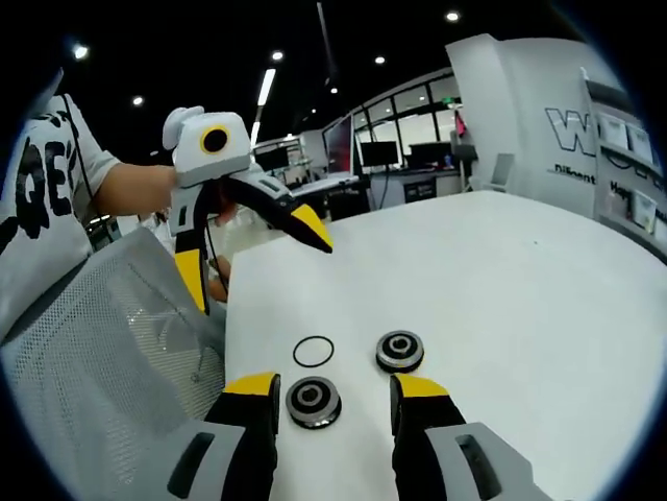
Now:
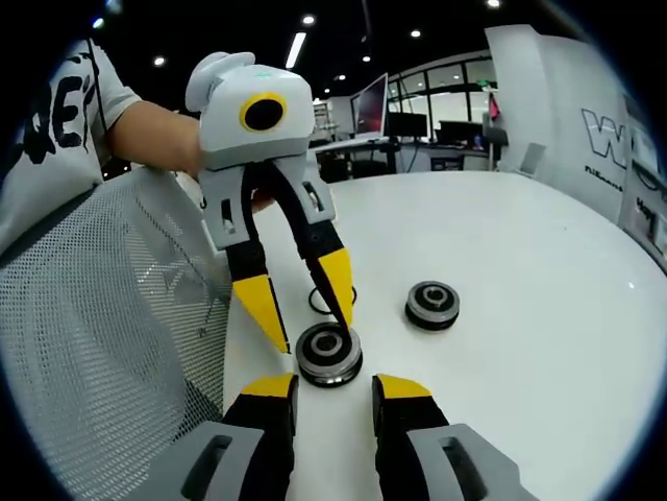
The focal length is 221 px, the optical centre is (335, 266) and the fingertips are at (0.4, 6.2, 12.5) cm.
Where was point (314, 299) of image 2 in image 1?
[297, 354]
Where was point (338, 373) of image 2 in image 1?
[322, 417]
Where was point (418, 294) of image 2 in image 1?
[385, 346]
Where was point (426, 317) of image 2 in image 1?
[394, 365]
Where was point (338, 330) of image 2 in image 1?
[318, 383]
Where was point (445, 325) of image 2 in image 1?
[413, 367]
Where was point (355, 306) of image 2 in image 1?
[333, 359]
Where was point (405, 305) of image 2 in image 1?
[375, 355]
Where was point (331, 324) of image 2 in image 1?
[313, 378]
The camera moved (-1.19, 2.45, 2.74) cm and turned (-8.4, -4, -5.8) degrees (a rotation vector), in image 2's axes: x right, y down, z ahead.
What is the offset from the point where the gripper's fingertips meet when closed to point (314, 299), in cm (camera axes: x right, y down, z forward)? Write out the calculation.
In image 1: (297, 354)
Lens distortion: too large to triangulate
Depth ≈ 19.8 cm
Right of the camera = (x - centre x) × depth / focal length = (314 - 335) × 19.8 / 221 = -1.9 cm
Down from the camera = (y - centre y) × depth / focal length = (299 - 266) × 19.8 / 221 = 3.0 cm
From the fingertips = (right, down, depth) - fingertips = (-1.9, 3.0, 19.8) - (0.4, 6.2, 12.5) = (-2.3, -3.2, 7.3) cm
Would closing now pinch that exact spot? no
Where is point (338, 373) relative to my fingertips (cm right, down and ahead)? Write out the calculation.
In image 1: (322, 417)
Lens distortion: too large to triangulate
Depth ≈ 11.9 cm
Right of the camera ≈ 0.2 cm
Down from the camera ≈ 6.3 cm
From the fingertips = (right, down, depth) - fingertips = (0.2, 6.3, 11.9) - (0.4, 6.2, 12.5) = (-0.2, 0.1, -0.6) cm
Would closing now pinch that exact spot? yes
